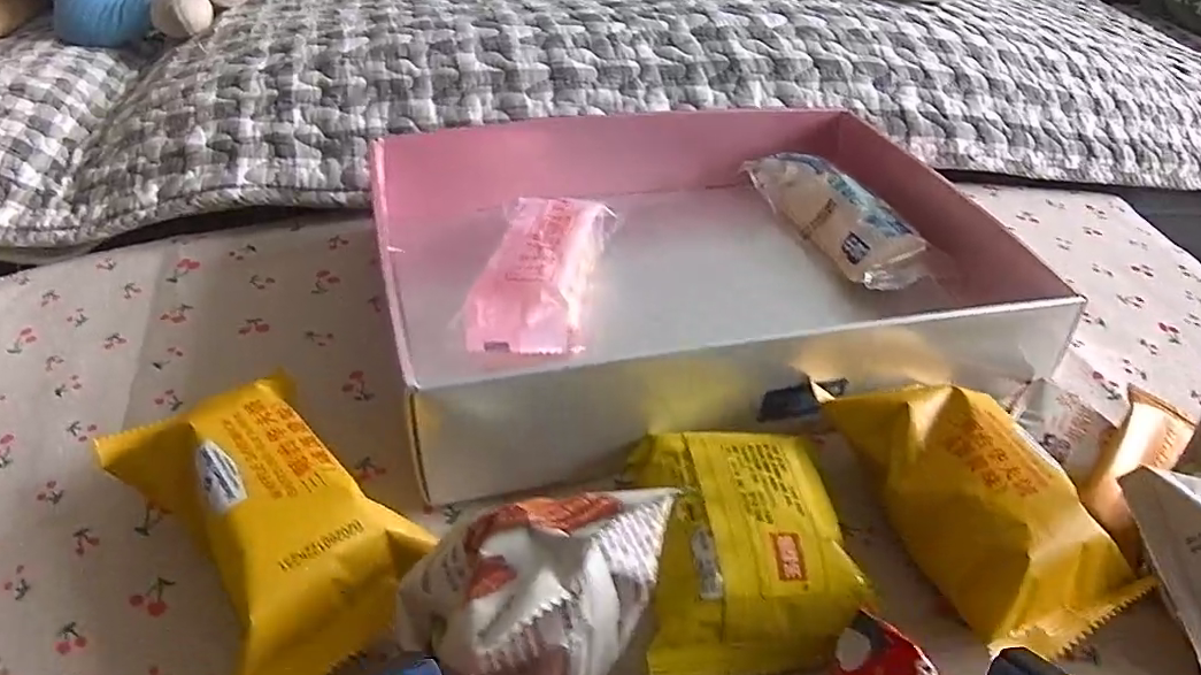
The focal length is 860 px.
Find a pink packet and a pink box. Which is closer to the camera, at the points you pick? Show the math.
Pink packet: at (528, 303), depth ≈ 30.2 cm
Pink box: at (713, 308), depth ≈ 35.9 cm
Compare the depths: 30.2 < 35.9
Closer: pink packet
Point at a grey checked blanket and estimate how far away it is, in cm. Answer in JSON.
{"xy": [41, 143], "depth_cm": 36.1}
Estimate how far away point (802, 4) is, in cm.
51.2
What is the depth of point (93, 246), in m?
0.349
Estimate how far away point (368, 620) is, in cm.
21.1
